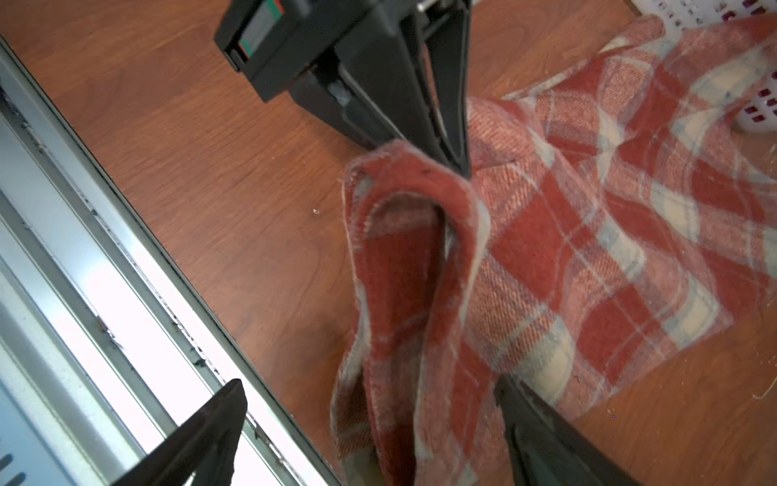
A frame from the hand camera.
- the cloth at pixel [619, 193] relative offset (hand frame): 20.2 centimetres right, then 1.8 centimetres up, then 16.3 centimetres forward
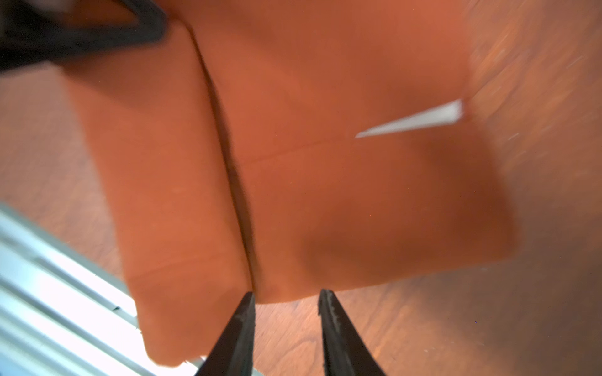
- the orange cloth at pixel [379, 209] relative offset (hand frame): 6.4 centimetres right, then 0.1 centimetres up, then 7.5 centimetres forward
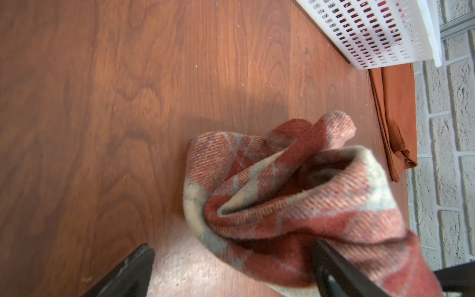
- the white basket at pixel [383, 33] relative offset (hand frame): 20.3 centimetres right, then 12.1 centimetres up, then 20.7 centimetres forward
